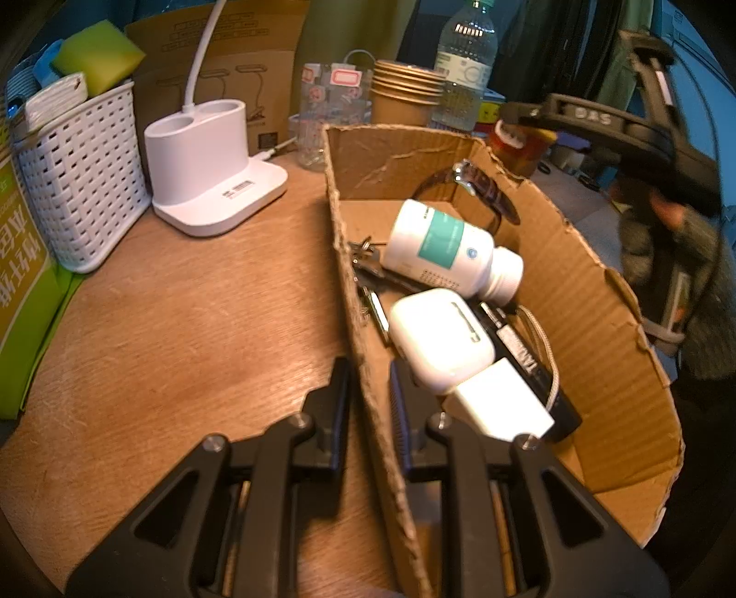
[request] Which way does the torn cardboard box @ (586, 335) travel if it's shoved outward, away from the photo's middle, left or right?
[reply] Right
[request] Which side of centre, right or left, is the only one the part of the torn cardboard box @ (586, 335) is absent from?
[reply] Left
